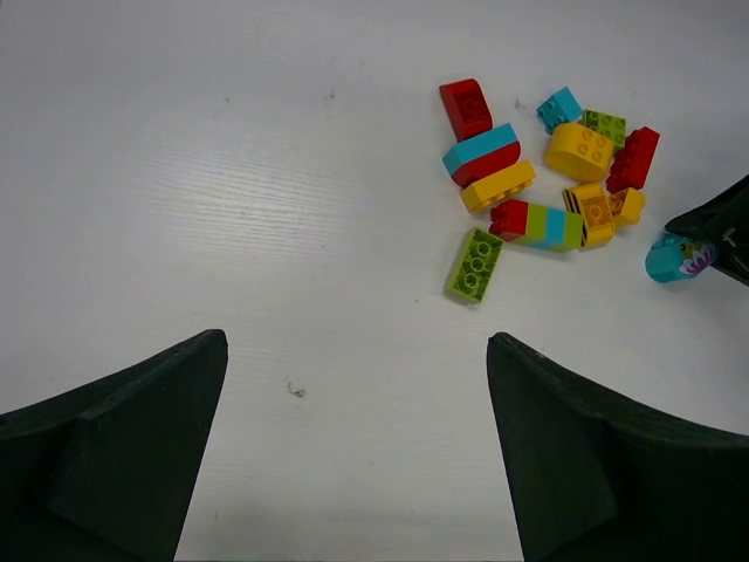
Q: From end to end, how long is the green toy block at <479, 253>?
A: Approximately 64mm.
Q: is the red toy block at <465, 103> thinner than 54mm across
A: yes
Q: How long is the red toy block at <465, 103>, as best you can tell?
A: 54mm.
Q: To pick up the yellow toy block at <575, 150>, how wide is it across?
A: Around 59mm across.
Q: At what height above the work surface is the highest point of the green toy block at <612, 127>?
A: Its top is 22mm up.
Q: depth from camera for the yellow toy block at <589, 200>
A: About 445mm from the camera.
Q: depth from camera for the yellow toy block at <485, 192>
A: Close to 409mm.
